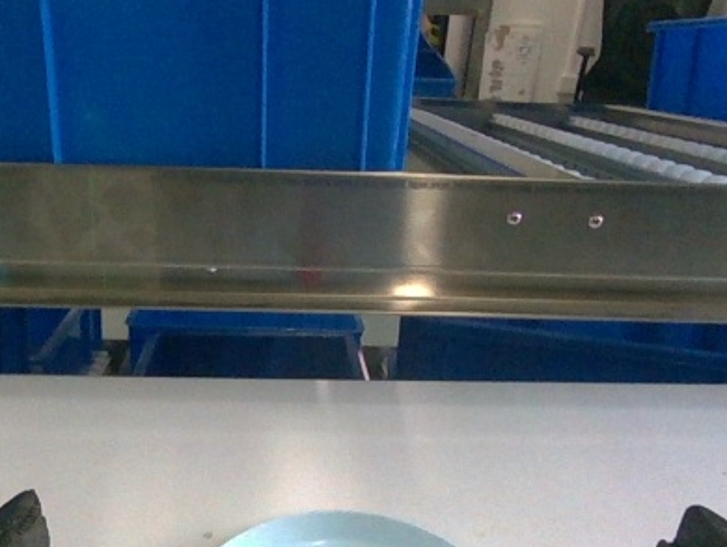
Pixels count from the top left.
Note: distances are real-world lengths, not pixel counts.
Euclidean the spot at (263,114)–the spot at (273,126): 1.0 cm.
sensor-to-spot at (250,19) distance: 46.8 cm.
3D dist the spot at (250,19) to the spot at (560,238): 25.2 cm.
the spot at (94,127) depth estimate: 47.7 cm.
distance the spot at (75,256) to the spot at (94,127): 8.7 cm.
